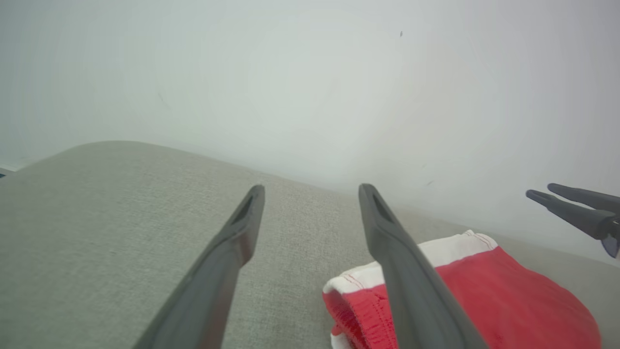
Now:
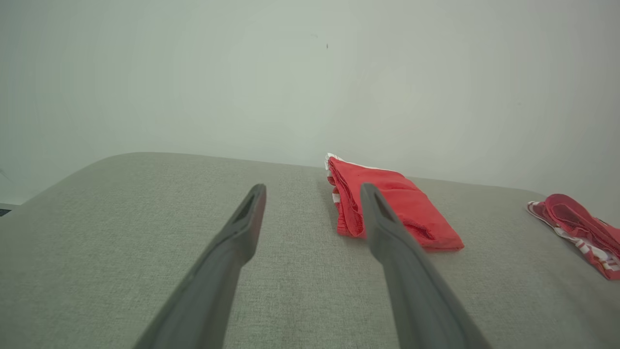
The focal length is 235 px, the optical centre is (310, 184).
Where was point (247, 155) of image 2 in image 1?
[273, 158]
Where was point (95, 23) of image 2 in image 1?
out of view
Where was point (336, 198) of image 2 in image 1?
hidden
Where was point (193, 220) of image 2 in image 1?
[154, 312]
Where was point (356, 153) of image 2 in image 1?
[412, 183]
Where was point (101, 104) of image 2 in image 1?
[107, 61]
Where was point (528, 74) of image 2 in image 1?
out of view
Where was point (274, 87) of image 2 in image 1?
[327, 78]
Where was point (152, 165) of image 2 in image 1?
[137, 164]
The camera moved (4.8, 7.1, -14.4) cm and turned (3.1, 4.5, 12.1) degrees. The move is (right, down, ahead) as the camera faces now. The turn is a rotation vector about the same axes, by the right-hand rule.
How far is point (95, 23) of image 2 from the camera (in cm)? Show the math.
Same point in image 1: out of view, so can't triangulate
Estimated depth ≈ 47.9 cm
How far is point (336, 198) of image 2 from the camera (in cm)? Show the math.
Same point in image 1: hidden, so can't triangulate
Estimated depth ≈ 36.1 cm
